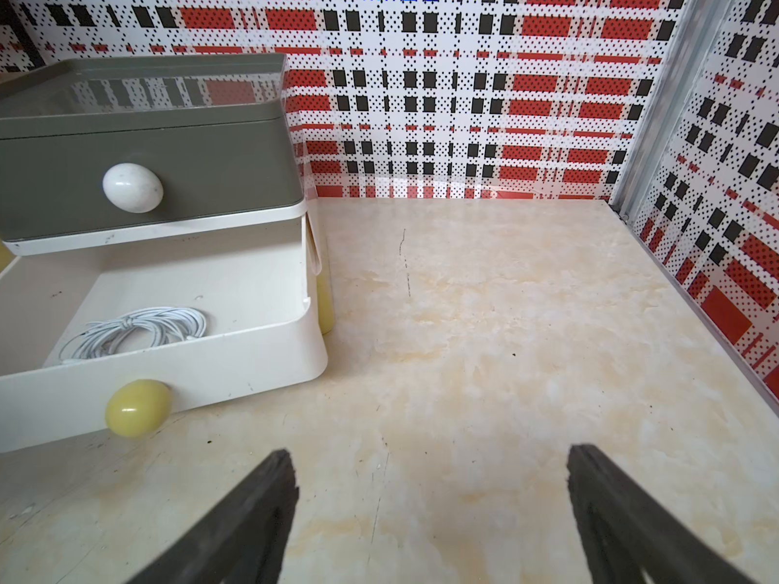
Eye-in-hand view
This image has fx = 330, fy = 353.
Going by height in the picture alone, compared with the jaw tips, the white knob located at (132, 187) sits higher.
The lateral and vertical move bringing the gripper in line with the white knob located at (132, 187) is 0.188 metres left and 0.049 metres up.
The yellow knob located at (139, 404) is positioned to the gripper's left.
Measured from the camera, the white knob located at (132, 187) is 0.204 metres away.
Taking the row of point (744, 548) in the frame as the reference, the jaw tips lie above it.
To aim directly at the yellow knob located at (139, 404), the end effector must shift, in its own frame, down.
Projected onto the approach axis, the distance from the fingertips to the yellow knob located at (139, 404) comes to 0.070 metres.
